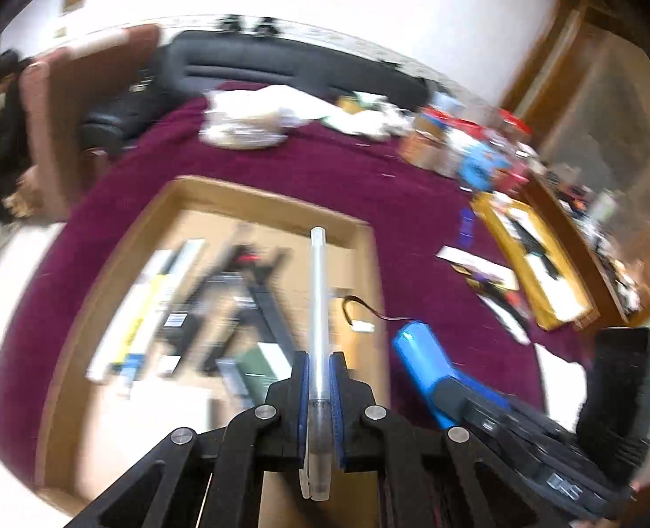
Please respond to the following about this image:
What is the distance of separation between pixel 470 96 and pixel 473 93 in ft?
0.125

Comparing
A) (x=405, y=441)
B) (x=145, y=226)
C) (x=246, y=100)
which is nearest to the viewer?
(x=405, y=441)

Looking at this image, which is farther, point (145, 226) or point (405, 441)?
point (145, 226)

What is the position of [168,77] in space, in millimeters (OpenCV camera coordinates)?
(-849, -1068, 1050)

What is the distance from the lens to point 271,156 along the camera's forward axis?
38.8cm

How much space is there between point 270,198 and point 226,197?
0.155 feet

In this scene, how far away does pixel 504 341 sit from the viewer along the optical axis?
305 mm

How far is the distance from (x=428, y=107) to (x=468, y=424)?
570mm

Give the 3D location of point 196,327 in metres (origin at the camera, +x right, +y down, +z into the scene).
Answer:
(-0.097, 0.047, 0.183)

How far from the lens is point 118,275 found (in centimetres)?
16.9

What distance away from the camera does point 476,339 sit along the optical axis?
0.288 meters

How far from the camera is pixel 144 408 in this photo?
115mm

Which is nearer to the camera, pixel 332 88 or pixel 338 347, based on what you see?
pixel 338 347

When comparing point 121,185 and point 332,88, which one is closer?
point 121,185

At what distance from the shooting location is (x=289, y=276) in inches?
9.90

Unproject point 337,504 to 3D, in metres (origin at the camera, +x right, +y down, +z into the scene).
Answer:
(0.010, 0.160, 0.128)

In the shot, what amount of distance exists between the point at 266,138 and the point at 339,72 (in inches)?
49.33

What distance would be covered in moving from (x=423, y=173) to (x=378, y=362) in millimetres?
479

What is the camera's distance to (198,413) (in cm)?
12.7

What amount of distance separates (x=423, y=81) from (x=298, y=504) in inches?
75.79

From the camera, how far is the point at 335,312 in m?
0.242

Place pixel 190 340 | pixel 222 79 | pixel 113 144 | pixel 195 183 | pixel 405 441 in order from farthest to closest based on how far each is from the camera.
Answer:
pixel 222 79, pixel 113 144, pixel 195 183, pixel 190 340, pixel 405 441

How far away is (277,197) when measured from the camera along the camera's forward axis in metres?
0.266
